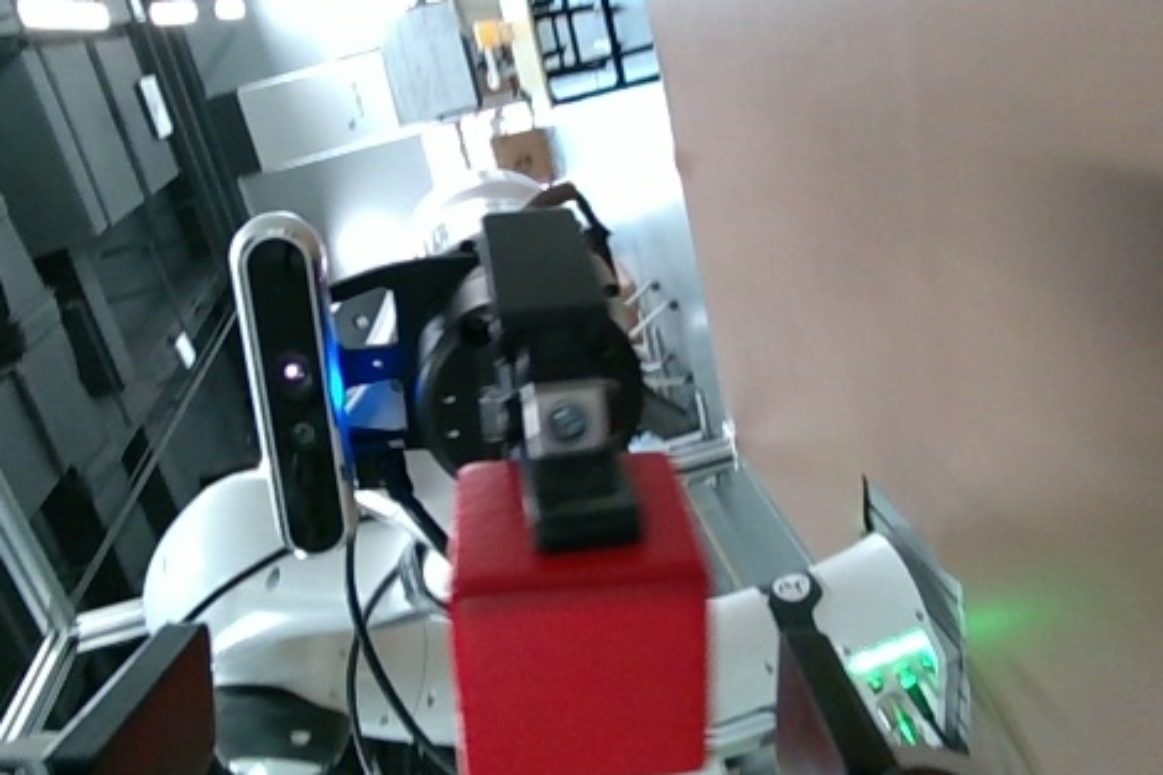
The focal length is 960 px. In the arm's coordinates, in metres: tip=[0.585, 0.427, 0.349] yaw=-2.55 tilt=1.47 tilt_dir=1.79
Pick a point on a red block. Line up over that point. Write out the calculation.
Red block: pixel (580, 647)
Spot straight below the gripper: right of the image
Offset right in the image ≈ 0.005 m (as if seen from straight overhead; perspective puts the point's pixel left of the landing spot)
Offset up in the image ≈ -0.021 m
Image right, in the arm's axes = (cos(yaw), sin(yaw)) = (cos(-2.55), sin(-2.55)) = (-0.830, -0.558)
Image up, in the arm's axes = (-sin(yaw), cos(yaw)) = (0.558, -0.830)
Move = offset right × image right + offset up × image up = 0.005 × (-0.830, -0.558) + (-0.021) × (0.558, -0.830) = (-0.016, 0.015) m
Target = tip + move = (0.585, 0.427) + (-0.016, 0.015) = (0.569, 0.442) m
Distance to move = √((-0.016)² + 0.015²) = 0.022 m
Lined up before the move (within 0.02 m)? 0.022 ≥ 0.02, so no
